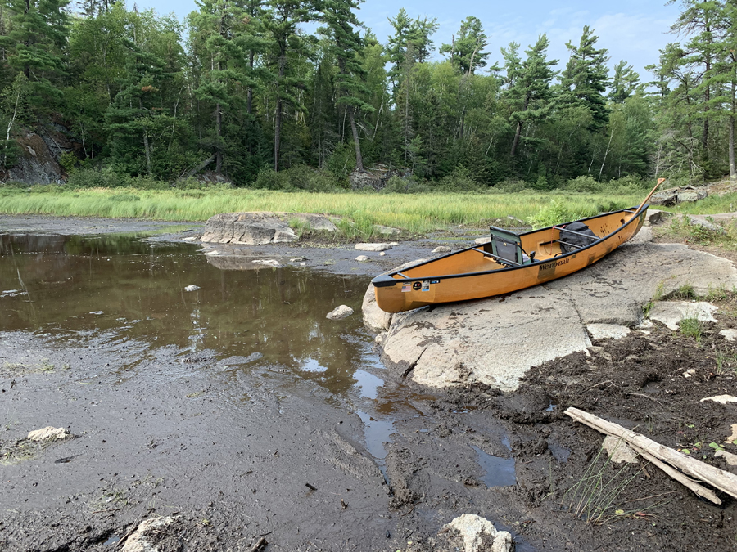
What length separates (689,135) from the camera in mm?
31875

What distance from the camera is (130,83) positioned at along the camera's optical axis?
105 feet

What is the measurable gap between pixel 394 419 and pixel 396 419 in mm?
23

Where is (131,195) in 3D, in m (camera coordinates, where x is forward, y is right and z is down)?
(22.41, -12.44, -4.25)

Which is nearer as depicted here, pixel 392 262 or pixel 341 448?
pixel 341 448

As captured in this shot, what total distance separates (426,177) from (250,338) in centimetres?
4210

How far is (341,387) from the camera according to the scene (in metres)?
4.65

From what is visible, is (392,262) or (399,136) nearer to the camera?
(392,262)

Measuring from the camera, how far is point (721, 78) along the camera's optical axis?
24719 mm

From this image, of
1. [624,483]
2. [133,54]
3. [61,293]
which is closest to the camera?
[624,483]

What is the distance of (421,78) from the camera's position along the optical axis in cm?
4862

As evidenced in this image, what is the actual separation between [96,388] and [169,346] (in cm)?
128

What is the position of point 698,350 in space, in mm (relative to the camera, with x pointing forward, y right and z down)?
(4594, 3545, 802)

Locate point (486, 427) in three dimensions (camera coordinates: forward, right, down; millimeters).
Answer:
(3775, 1046, 1339)

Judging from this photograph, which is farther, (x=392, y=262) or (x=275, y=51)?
(x=275, y=51)

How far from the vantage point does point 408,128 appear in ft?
144

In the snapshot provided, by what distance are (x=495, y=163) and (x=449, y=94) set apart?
10.2 m

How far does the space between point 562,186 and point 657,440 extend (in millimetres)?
49582

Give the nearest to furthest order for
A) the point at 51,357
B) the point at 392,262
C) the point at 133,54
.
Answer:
the point at 51,357 → the point at 392,262 → the point at 133,54

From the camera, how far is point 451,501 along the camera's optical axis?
287 cm

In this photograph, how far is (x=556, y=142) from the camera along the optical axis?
176 feet

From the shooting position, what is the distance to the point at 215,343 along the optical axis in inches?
228

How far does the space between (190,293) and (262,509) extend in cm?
620
